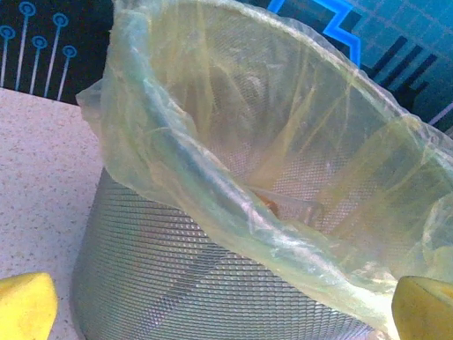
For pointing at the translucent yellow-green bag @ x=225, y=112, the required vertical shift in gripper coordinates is down.
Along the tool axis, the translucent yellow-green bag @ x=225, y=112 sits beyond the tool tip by 0.27 meters.
